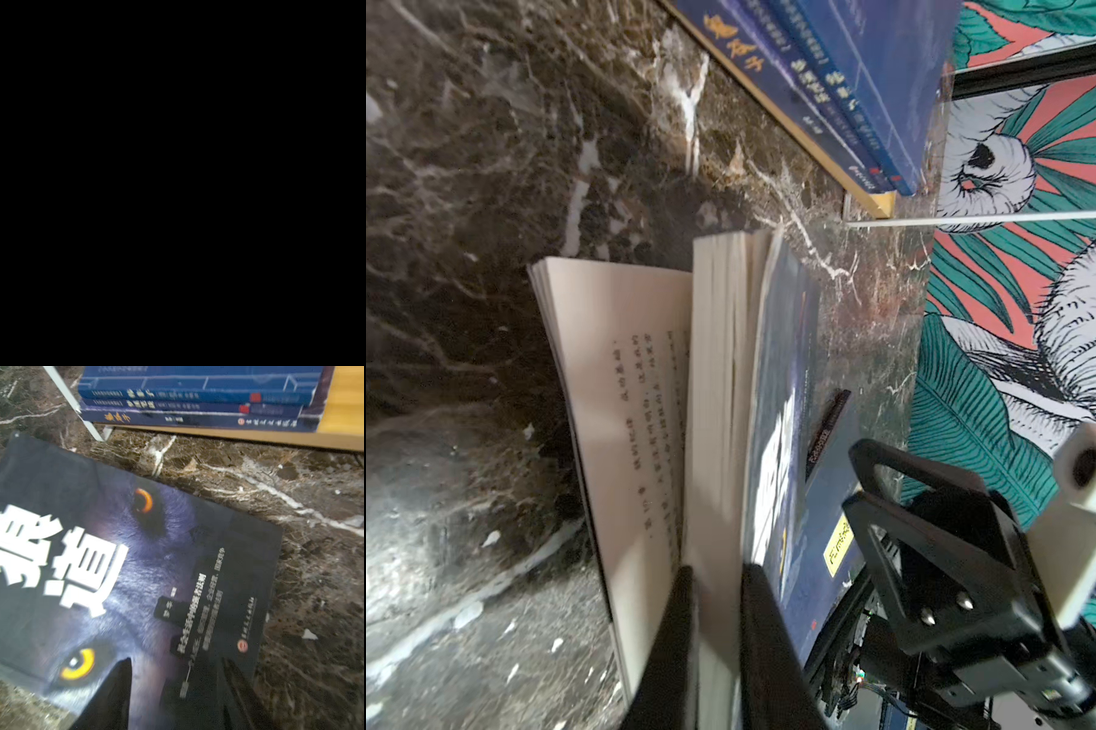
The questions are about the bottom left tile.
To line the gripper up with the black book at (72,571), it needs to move 0.07m left.
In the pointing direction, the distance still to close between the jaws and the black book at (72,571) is 0.06m.
